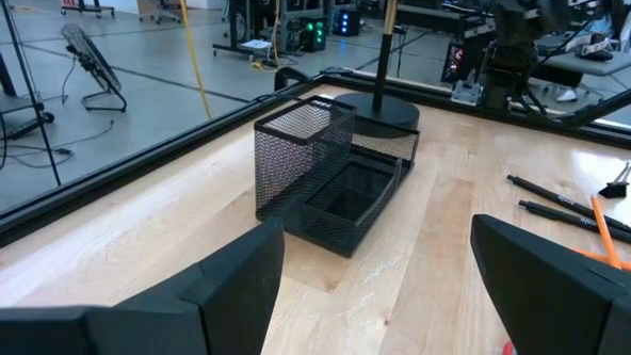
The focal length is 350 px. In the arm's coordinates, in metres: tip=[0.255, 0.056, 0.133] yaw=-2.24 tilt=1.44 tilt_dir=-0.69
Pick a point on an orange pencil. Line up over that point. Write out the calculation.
Orange pencil: at (612, 255)
Going straight down, the gripper lands: below the image
Gap right in the image: about 0.266 m
Gap up in the image: about 0.166 m
Image right, in the arm's axes = (cos(yaw), sin(yaw)) = (cos(-2.24), sin(-2.24)) = (-0.620, -0.784)
Image up, in the arm's axes = (-sin(yaw), cos(yaw)) = (0.784, -0.620)
Move = gap right * image right + gap up * image up = 0.266 * (-0.620, -0.784) + 0.166 * (0.784, -0.620) = (-0.035, -0.311) m
New position = tip + move = (0.255, 0.056) + (-0.035, -0.311) = (0.220, -0.255) m
Length of the move = sqrt((-0.035)^2 + (-0.311)^2) = 0.313 m
Lined up to begin with (within 0.02 m)? 0.313 >= 0.02, so no
